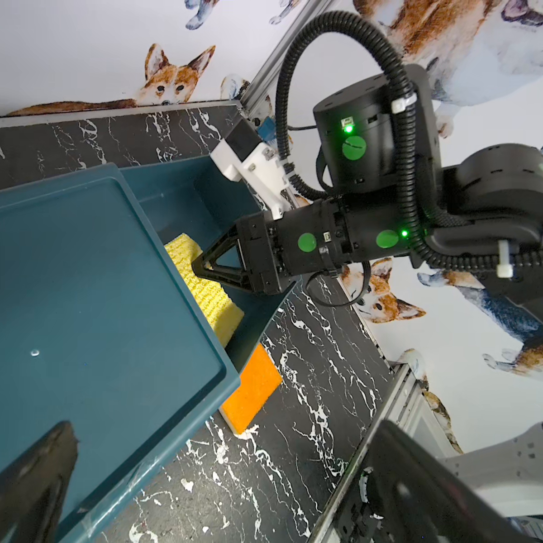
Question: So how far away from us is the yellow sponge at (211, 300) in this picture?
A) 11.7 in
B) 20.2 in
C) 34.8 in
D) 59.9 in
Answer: A) 11.7 in

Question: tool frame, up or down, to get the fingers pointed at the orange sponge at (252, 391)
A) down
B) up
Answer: A) down

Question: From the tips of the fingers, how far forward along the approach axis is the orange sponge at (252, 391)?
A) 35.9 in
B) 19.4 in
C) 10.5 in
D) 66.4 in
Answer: C) 10.5 in

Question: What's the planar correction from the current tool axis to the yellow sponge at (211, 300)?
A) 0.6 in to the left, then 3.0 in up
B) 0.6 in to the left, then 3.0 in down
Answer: B) 0.6 in to the left, then 3.0 in down

